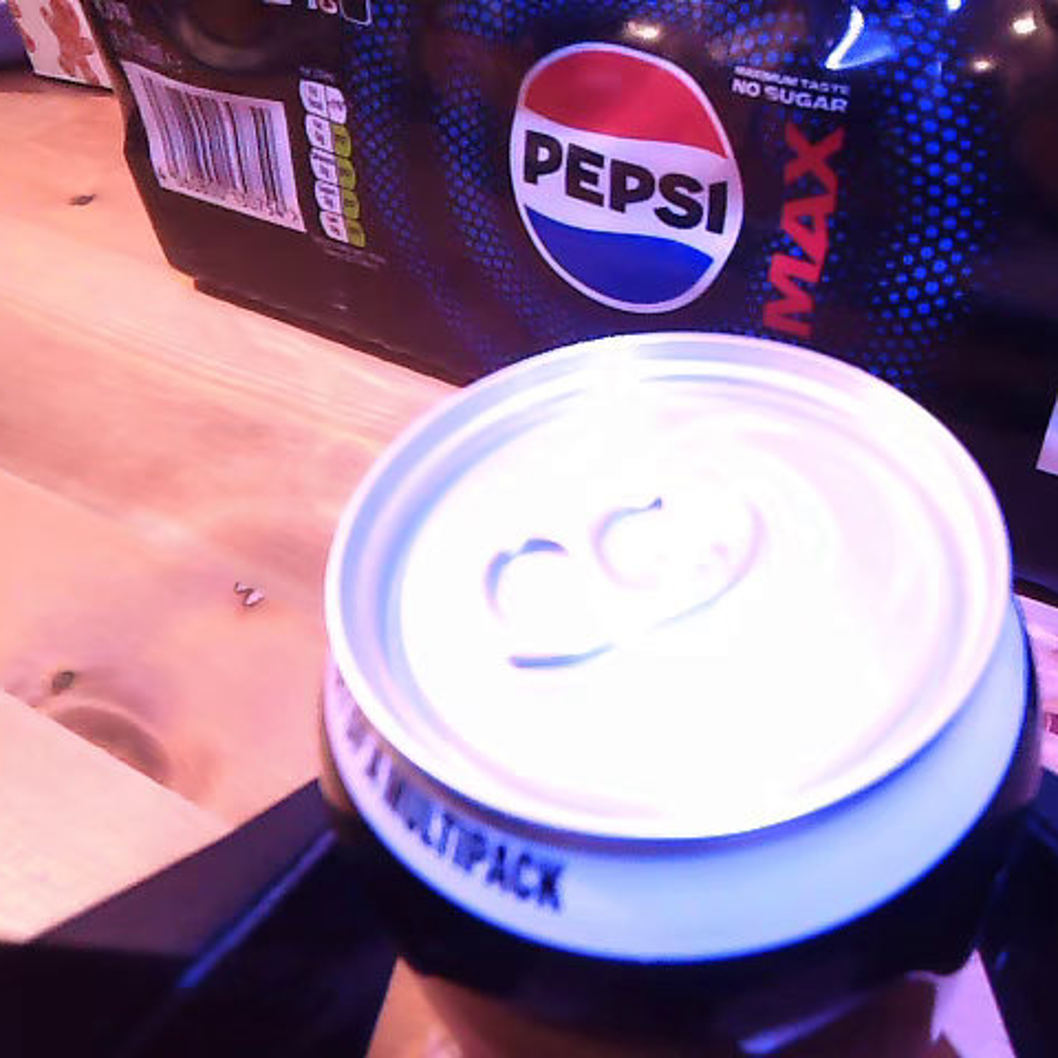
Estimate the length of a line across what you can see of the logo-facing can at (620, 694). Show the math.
True size ~ 5.6 cm
Opposite edges: (327, 694), (1032, 694)
Apparent size = 1032 - 327 = 705 px
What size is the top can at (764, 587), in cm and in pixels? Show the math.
True size ~ 5.3 cm
Opposite edges: (327, 587), (1008, 587)
Apparent size = 1008 - 327 = 681 px
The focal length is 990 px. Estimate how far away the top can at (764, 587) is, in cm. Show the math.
Depth = focal length * true size / apparent size = 990 * 5.3 / 681 = 7.7 cm
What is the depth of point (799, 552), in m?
0.08
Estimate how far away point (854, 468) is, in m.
0.09
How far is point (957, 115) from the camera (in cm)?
17.5
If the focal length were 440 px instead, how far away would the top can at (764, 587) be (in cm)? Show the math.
Depth = focal length * true size / apparent size = 440 * 5.3 / 681 = 3.4 cm
